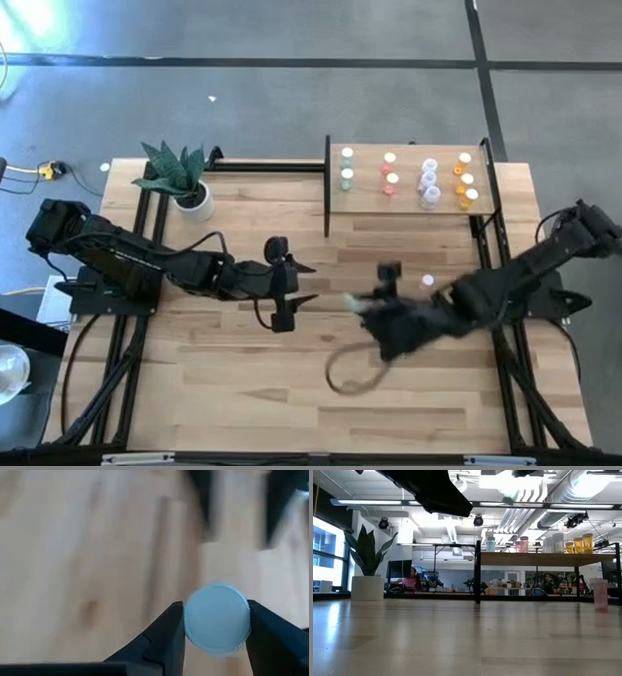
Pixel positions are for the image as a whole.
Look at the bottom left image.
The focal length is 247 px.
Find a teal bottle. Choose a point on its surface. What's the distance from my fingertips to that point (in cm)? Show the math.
Where the fingertips would meet: pixel (216, 611), depth ≈ 10.9 cm
Teal bottle: pixel (217, 618), depth ≈ 9.3 cm
Ahead = object depth - fingertip depth = 9.3 - 10.9 = -1.6 cm
Right of the fingertips ≈ -0.1 cm
Down from the fingertips ≈ 0.0 cm
Total distance = √(ahead² + right² + down²) = √((-1.6)² + (-0.1)² + 0.0²) = 1.6 cm
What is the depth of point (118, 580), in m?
0.324
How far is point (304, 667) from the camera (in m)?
0.056
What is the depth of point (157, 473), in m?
0.433
